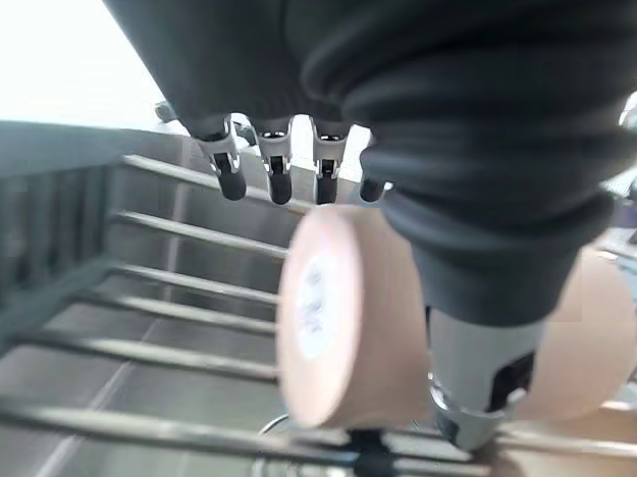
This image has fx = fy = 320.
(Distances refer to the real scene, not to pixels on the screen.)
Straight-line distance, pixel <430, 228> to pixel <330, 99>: 1.3 inches.
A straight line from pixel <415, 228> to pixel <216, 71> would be 2.3 inches long.
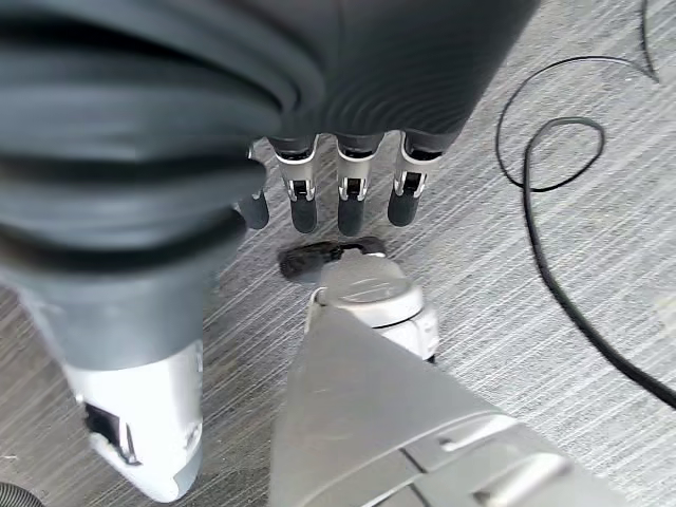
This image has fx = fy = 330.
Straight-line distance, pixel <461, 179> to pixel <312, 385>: 19.2 inches.
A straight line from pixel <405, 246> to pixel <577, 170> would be 11.1 inches long.
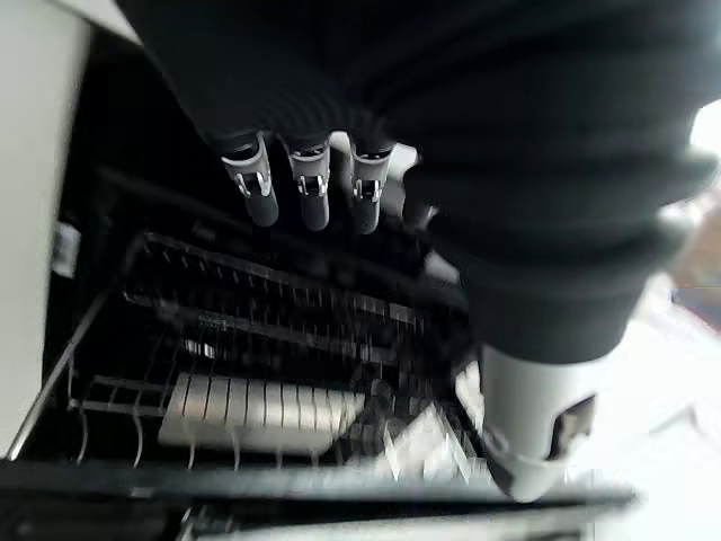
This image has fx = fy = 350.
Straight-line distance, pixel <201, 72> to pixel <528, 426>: 5.1 inches.
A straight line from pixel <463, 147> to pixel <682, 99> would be 1.2 inches long.
